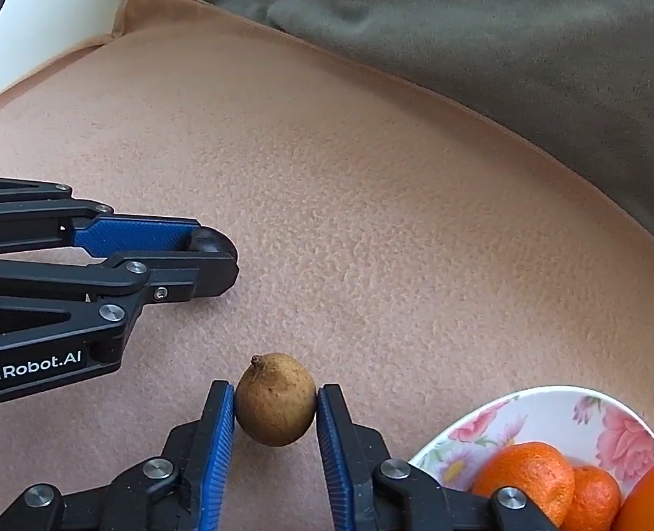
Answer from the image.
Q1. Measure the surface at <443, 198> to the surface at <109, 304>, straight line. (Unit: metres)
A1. approximately 0.182 metres

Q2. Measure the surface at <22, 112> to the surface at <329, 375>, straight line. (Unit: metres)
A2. approximately 0.330 metres

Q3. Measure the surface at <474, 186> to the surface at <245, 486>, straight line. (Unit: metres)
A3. approximately 0.203 metres

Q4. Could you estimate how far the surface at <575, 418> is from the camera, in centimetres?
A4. approximately 12.6 centimetres

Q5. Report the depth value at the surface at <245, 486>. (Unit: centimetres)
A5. approximately 12.2 centimetres

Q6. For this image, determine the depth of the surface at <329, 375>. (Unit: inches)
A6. approximately 6.0 inches

